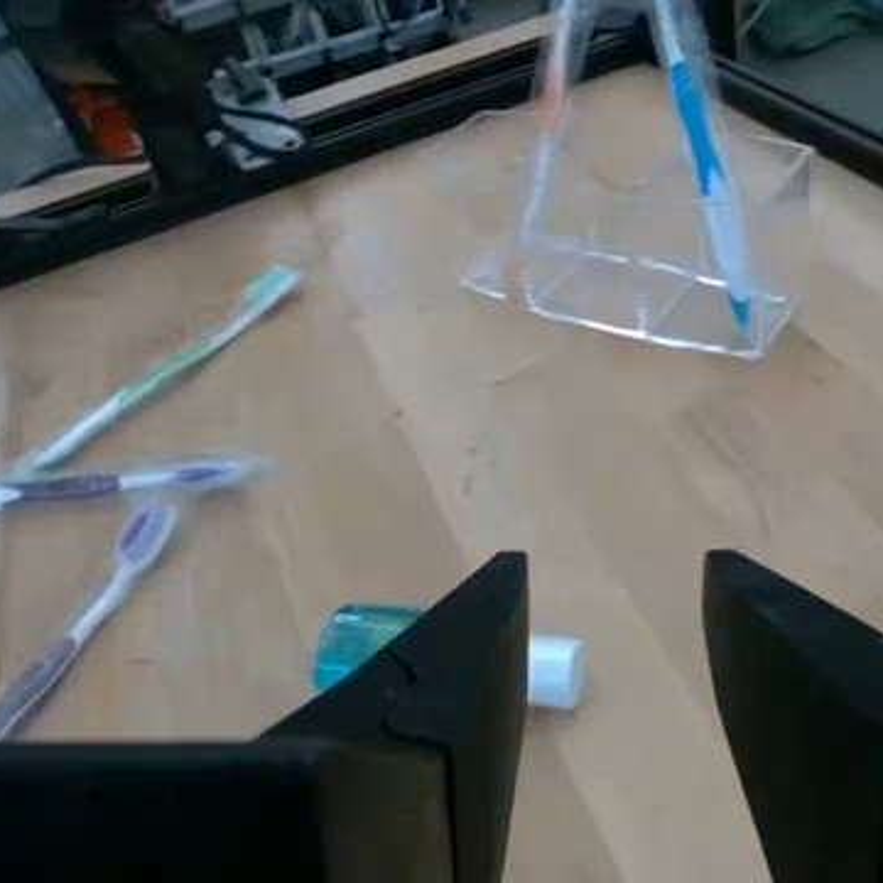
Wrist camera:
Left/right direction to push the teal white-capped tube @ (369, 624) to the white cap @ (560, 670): right.
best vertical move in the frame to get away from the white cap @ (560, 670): up
